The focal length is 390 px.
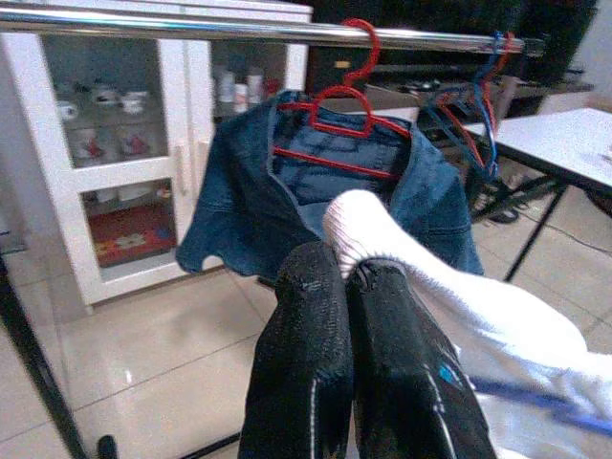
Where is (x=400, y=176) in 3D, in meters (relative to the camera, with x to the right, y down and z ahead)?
(0.114, -0.069, 0.492)

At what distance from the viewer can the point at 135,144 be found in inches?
39.58

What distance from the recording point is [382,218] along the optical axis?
92 millimetres

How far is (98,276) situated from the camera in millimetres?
1079

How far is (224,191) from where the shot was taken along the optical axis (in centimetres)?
57.1

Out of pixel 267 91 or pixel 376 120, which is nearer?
pixel 376 120

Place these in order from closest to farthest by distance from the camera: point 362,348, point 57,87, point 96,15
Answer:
point 362,348 < point 96,15 < point 57,87

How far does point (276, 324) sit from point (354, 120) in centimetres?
46.6

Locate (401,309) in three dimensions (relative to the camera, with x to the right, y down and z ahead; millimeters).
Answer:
(16, 14, 69)

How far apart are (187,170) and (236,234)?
1.763ft

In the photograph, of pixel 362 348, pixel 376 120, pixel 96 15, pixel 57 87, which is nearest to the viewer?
pixel 362 348

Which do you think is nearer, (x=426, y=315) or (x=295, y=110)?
(x=426, y=315)

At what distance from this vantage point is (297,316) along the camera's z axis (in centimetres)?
6.5

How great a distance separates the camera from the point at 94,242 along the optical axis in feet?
3.733

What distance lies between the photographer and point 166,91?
94.6 centimetres

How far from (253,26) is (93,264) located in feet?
3.034

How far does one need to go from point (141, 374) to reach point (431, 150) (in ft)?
3.012

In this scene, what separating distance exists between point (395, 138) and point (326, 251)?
43.3 cm

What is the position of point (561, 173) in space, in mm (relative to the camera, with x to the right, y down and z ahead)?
(487, -112, 747)

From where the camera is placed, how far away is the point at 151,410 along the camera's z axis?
93.1 centimetres

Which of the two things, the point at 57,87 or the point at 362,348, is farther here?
the point at 57,87

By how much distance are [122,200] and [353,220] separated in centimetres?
110.5

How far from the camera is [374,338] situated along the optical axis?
0.214 ft
